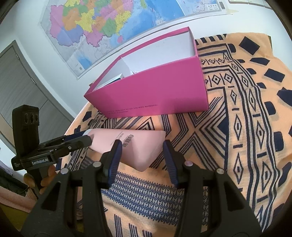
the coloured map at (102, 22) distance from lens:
33.2 cm
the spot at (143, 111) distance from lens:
24.8 cm
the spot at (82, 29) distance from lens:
37.9 cm
